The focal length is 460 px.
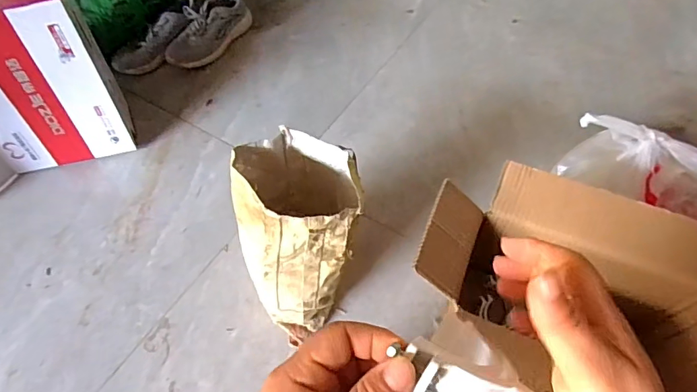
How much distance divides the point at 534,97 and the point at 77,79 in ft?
3.460

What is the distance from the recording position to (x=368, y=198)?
3.236ft

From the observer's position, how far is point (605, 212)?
705mm

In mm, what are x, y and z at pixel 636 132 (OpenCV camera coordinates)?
(498, -111, 826)

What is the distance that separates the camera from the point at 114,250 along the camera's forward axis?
0.893 metres

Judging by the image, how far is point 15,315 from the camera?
0.800 metres

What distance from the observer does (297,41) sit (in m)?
1.341

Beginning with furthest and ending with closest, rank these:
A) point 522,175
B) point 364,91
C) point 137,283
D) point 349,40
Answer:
1. point 349,40
2. point 364,91
3. point 137,283
4. point 522,175

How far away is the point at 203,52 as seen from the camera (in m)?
1.234

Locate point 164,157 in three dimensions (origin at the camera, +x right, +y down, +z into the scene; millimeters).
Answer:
(-428, -91, 1053)

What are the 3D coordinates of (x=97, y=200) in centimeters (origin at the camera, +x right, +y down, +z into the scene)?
(-54.6, 0.9, 97.9)

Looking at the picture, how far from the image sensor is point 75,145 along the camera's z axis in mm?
1001

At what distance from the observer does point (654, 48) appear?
1329mm

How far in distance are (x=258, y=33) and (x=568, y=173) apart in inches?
36.31

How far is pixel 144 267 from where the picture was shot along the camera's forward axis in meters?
0.871

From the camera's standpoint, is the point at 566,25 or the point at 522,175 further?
the point at 566,25

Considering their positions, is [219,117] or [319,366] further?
[219,117]

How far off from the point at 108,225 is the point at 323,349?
843 millimetres

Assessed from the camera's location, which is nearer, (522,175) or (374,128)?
(522,175)

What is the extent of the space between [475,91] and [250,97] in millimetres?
577

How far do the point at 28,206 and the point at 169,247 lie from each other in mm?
355

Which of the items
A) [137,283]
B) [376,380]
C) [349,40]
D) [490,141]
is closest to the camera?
[376,380]

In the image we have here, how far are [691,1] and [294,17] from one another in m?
1.241
